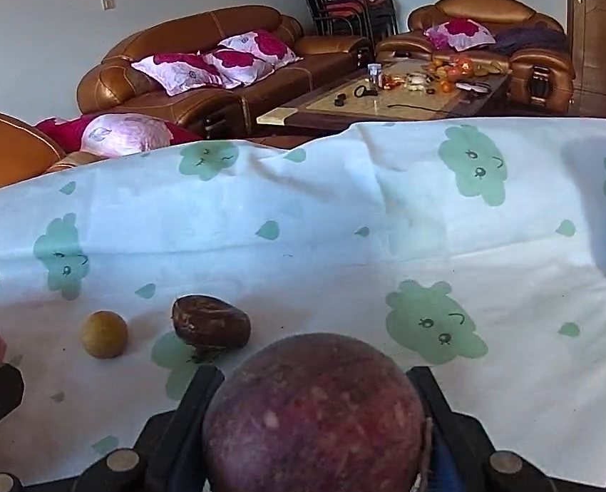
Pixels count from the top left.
How far is point column 27, row 189 from point column 465, row 267 (cm)? 33.0cm.
Depth to point column 27, row 189, please. Give it in cm. 30.1cm.
How far off is point column 203, row 103 from whoever took this picture (cm)? 204.2cm.
Depth reading at point column 465, row 267 (cm)? 25.4cm.
Guess how far point column 411, row 18 is from the lens. Give it in cm. 348.0cm.
need distance point column 411, row 18 to point column 203, row 103
Give it in cm. 244.9cm.
Give me the range from the camera to point column 180, row 172. Give it in cm. 28.0cm.
Looking at this photo, what's the depth of point column 169, row 446 (cm)? 8.0cm.
